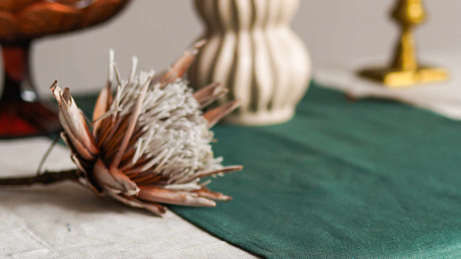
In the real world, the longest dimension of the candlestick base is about 0.1 m.
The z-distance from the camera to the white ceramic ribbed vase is 1.1 m.
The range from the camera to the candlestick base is 1.3 m.
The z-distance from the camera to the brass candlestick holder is 1.3 m.
